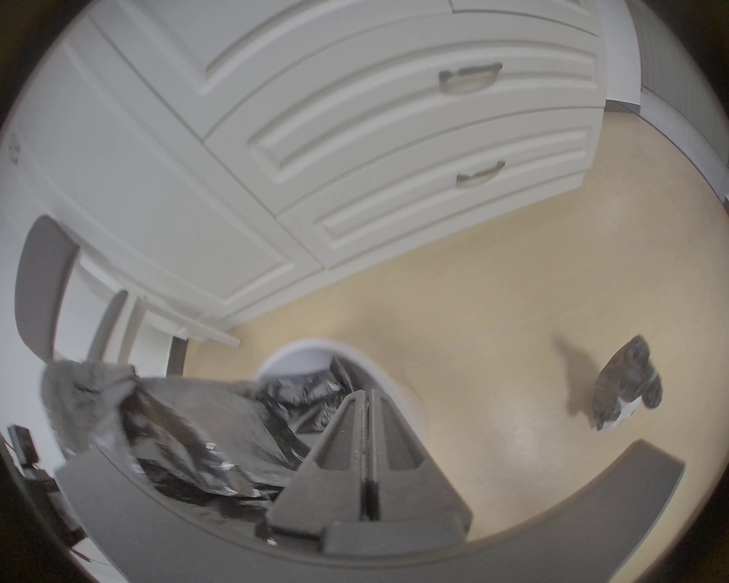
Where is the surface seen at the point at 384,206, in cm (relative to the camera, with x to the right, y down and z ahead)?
(4.0, -16.7, 36.5)

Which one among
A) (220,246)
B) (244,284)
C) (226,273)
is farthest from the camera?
(244,284)

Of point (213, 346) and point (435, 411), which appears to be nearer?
point (435, 411)

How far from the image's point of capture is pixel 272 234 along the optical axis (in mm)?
372

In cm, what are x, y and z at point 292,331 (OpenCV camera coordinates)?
(-21.0, 11.7, 54.9)

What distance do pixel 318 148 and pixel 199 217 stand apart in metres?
0.258

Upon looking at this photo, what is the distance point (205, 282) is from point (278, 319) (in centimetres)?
24.7

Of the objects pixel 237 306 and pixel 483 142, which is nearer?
pixel 483 142

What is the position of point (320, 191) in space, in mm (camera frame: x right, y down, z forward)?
(-76, -175, 315)

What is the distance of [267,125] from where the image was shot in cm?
20.5

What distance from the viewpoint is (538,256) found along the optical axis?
1.144 feet

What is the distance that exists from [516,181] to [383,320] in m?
0.444

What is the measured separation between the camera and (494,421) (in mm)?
268

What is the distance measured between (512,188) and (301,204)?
1.506 feet

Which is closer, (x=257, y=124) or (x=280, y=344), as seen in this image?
(x=257, y=124)

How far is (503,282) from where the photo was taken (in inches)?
14.39

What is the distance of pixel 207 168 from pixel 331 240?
0.275m

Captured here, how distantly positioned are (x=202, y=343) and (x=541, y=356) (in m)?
1.195

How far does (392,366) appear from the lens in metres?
0.395

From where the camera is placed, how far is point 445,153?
11.09 inches

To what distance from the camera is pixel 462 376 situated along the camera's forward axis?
0.328m

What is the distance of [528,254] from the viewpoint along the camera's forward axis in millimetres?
363

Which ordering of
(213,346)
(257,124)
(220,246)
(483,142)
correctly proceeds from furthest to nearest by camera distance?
(213,346)
(220,246)
(483,142)
(257,124)
